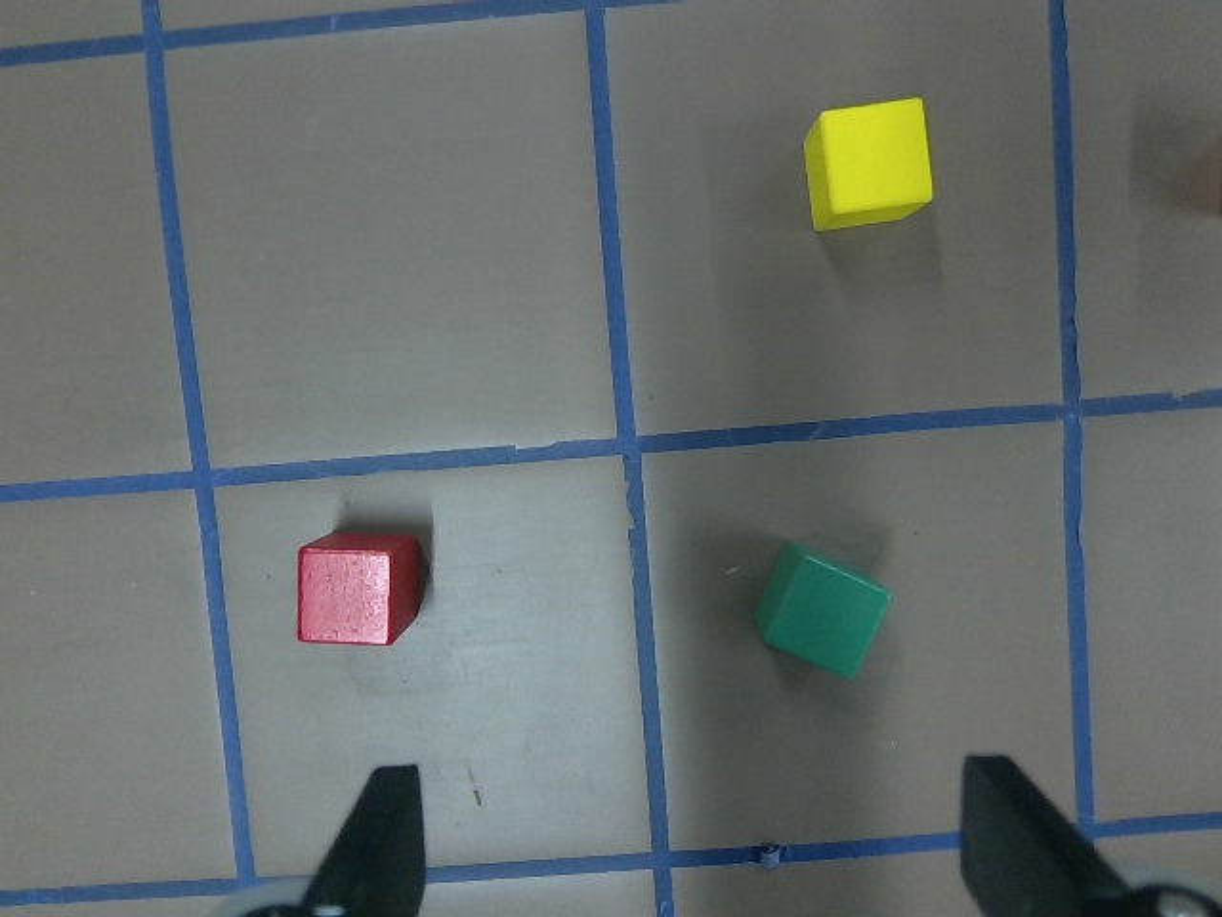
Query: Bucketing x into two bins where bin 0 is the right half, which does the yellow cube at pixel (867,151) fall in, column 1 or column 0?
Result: column 0
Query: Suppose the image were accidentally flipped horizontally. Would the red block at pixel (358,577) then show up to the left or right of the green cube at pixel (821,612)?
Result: right
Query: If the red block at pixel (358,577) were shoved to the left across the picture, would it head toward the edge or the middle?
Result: the edge
